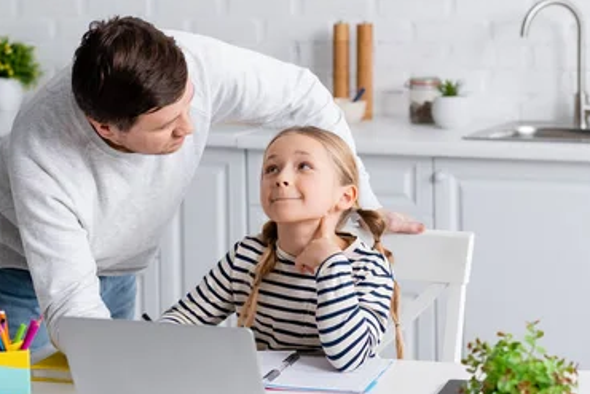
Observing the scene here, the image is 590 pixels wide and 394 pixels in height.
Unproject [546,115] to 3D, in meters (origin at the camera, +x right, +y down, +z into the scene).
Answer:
(0.75, -0.24, 4.51)

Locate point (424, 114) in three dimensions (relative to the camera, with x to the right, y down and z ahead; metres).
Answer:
(0.38, -0.24, 4.49)

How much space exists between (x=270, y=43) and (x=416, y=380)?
8.69ft

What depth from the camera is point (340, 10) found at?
15.4 feet

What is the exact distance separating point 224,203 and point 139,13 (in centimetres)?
90

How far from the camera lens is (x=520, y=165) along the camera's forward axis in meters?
4.00

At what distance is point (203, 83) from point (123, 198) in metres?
0.25

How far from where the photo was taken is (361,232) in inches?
105

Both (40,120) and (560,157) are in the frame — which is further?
(560,157)

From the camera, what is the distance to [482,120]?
4571mm

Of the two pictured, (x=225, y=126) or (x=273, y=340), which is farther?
(x=225, y=126)

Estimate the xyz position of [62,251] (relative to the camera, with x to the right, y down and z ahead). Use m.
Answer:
(-0.36, 0.08, 2.38)

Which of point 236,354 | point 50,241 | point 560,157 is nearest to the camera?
point 236,354

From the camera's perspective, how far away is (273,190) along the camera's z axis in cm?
239

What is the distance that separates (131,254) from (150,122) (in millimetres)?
517

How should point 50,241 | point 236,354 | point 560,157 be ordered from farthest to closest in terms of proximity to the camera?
point 560,157 → point 50,241 → point 236,354

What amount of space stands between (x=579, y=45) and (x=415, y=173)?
25.6 inches

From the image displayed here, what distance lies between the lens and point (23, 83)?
16.5ft

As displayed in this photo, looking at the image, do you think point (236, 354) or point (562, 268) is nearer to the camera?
point (236, 354)

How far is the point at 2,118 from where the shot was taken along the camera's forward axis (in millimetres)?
4804

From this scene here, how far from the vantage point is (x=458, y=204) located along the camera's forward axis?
409 cm

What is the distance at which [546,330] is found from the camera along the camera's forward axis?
13.3ft

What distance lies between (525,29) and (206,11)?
110 centimetres
